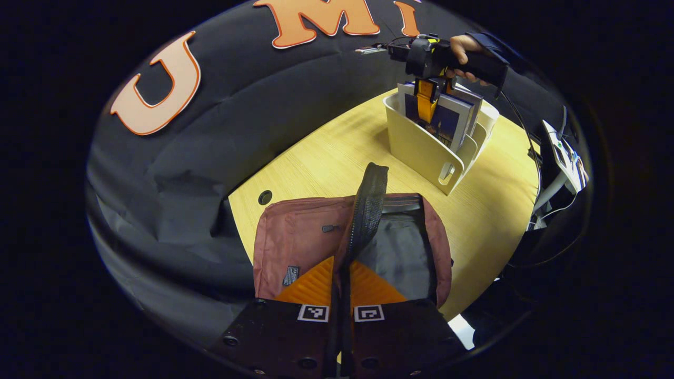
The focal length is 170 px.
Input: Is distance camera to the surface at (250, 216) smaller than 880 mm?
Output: Yes
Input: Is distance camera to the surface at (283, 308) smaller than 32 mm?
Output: No
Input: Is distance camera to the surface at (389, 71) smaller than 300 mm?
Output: No
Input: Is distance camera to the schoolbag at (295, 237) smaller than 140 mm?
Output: No
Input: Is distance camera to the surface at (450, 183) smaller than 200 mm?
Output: No
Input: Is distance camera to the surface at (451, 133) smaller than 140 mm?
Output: No
